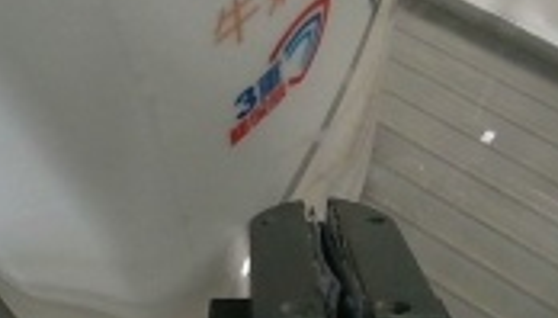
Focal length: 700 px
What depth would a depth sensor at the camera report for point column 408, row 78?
Approximately 19.4 cm

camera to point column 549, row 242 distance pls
Approximately 17.0 cm

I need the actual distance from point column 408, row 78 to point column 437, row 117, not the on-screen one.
Approximately 1.4 cm

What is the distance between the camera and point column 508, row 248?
Approximately 16.9 cm

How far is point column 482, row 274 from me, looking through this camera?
Approximately 16.5 cm

